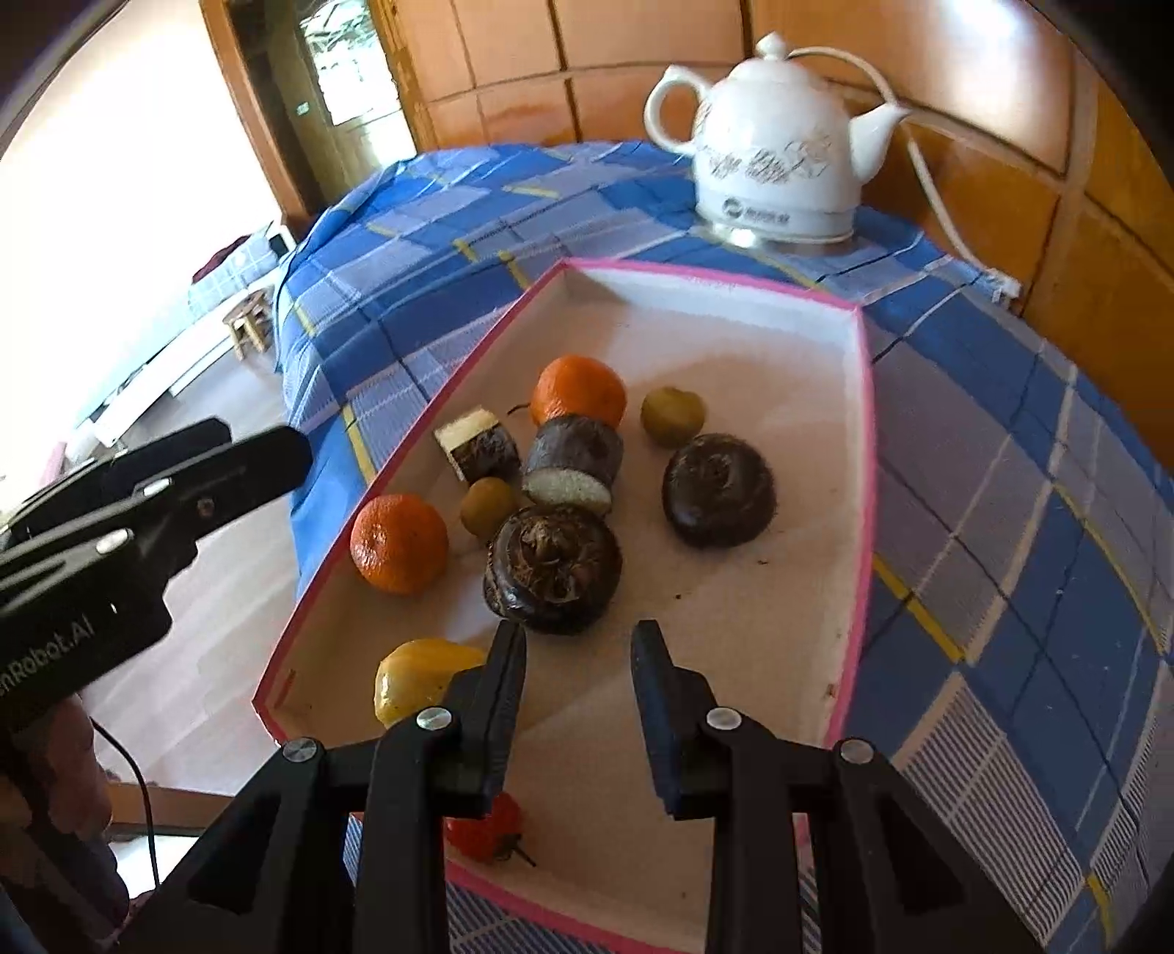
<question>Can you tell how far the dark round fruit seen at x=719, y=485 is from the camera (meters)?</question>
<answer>The dark round fruit seen at x=719, y=485 appears at a camera distance of 0.155 meters.</answer>
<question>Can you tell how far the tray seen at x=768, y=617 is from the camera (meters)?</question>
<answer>The tray seen at x=768, y=617 appears at a camera distance of 0.150 meters.</answer>
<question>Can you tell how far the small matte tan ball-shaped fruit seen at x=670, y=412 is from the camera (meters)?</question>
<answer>The small matte tan ball-shaped fruit seen at x=670, y=412 appears at a camera distance of 0.182 meters.</answer>
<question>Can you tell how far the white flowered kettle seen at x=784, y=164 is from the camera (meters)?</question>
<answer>The white flowered kettle seen at x=784, y=164 appears at a camera distance of 0.233 meters.</answer>
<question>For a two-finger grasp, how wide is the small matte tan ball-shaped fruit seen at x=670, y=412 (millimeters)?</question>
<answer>The physical width of the small matte tan ball-shaped fruit seen at x=670, y=412 comes out to 27 millimeters.</answer>
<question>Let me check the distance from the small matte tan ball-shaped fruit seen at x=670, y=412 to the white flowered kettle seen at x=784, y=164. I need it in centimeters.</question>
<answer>A straight line from the small matte tan ball-shaped fruit seen at x=670, y=412 to the white flowered kettle seen at x=784, y=164 would be 25.0 centimeters long.</answer>
